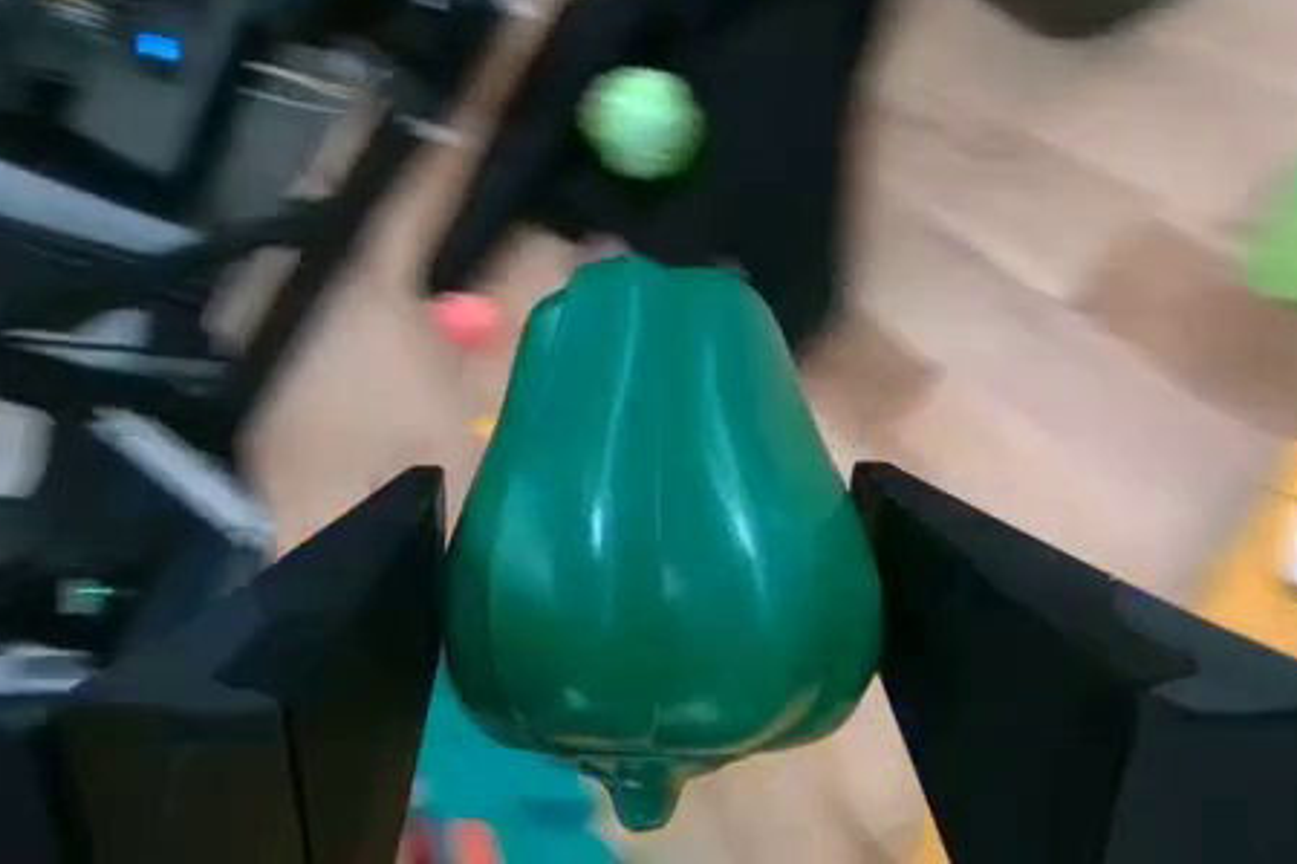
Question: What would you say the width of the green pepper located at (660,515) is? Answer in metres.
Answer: Close to 0.042 m.

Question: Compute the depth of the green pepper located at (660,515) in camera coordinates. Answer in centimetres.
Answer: The camera is 8.7 cm from the green pepper located at (660,515).

